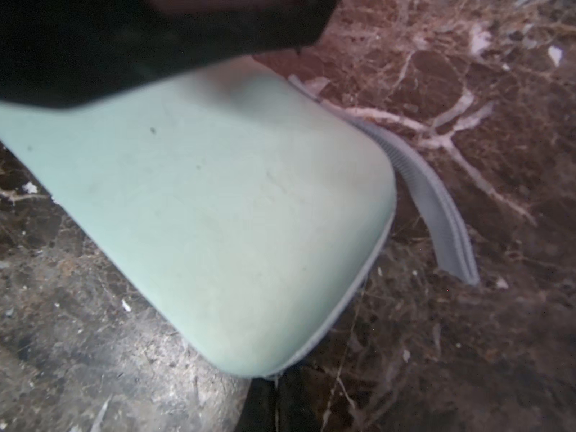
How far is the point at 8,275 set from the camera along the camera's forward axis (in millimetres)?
111

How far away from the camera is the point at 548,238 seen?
10.2 cm

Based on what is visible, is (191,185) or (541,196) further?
(541,196)

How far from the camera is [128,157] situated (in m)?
0.075

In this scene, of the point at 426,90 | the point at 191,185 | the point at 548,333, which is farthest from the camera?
the point at 426,90

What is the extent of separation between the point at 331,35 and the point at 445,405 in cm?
15.8

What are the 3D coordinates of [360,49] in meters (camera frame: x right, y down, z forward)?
(0.035, -0.075, 0.122)

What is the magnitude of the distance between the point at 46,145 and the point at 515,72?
0.632 feet

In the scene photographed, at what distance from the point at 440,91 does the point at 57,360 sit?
20.9 cm

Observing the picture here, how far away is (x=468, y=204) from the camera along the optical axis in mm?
106

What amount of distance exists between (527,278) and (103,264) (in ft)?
0.595

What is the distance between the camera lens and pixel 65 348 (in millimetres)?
103

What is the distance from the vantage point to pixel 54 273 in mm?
110

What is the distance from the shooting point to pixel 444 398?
0.093 m

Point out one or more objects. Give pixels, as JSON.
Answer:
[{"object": "sleeve", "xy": [211, 209]}]

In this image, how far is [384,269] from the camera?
103 mm

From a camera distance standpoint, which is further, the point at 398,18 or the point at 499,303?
the point at 398,18

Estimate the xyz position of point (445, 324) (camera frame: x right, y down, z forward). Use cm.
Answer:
(6.1, 4.0, 9.8)
